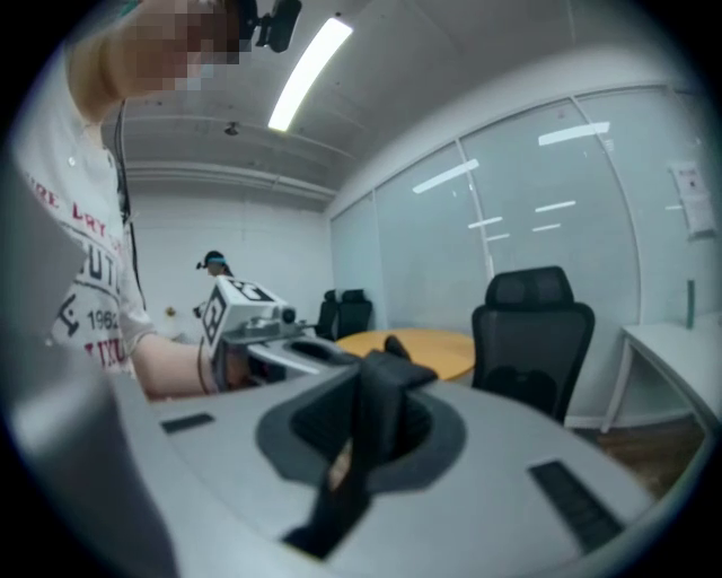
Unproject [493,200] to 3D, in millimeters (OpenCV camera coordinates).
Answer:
(922, -605, 968)

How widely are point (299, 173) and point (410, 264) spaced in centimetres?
241.9

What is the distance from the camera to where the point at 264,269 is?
7.135 ft

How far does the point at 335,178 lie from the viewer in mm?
2517

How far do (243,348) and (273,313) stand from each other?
0.184 ft

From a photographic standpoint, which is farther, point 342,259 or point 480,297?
point 342,259

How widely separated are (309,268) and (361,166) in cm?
164.0

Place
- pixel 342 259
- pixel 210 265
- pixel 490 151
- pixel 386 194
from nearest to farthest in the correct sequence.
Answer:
pixel 490 151 → pixel 210 265 → pixel 386 194 → pixel 342 259

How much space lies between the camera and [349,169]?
7.341 ft

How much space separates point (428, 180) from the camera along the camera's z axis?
1346 mm

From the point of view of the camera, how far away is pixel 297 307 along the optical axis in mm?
2388

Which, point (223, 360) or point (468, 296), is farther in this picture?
point (468, 296)

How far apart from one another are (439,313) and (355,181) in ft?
6.486

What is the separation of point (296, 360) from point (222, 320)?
3.27 inches

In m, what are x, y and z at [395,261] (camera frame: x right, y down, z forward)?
(0.312, -0.238, 1.678)

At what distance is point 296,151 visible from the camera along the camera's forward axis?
6.891 feet

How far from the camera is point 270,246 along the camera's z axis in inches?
88.32

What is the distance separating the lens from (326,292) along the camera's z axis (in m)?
2.555

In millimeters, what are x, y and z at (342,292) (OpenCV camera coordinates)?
(-305, 110, 2353)

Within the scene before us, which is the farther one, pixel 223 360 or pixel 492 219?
pixel 492 219

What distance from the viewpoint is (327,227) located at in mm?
2711

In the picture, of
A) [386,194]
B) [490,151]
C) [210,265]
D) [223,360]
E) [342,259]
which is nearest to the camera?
[223,360]

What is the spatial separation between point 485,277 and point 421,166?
1160mm
